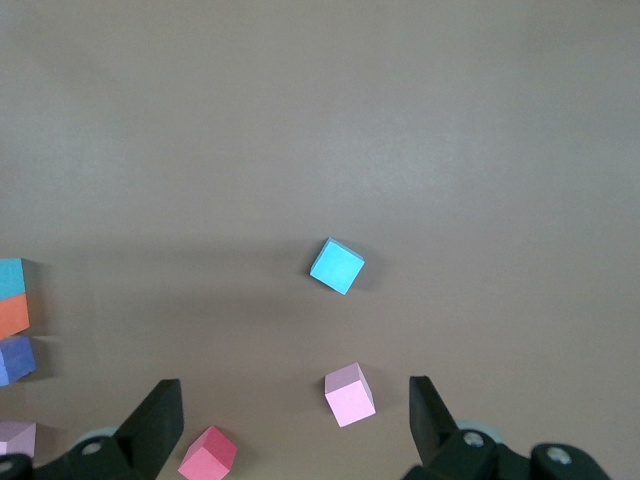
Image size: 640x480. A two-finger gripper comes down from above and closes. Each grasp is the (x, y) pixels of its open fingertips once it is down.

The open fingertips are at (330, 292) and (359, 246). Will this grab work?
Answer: Yes

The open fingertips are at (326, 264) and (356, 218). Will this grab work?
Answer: No

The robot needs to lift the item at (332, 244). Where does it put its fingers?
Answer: [[314, 250], [359, 278]]

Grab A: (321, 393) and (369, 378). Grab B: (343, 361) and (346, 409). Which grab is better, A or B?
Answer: A

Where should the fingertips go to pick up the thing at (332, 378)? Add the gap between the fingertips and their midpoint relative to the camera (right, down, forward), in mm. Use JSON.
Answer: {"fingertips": [[326, 403], [372, 383]], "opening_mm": 80, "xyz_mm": [43, 243, 618]}

